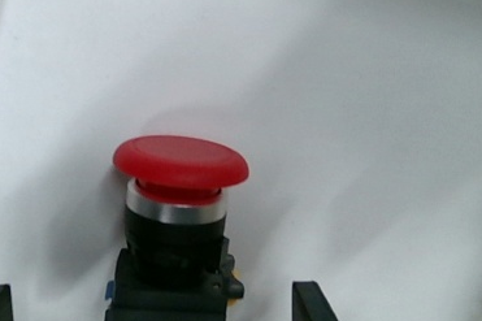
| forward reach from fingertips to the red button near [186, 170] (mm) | 24 |
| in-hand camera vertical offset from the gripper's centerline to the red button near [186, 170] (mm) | 36 up |
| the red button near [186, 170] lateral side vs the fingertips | right |
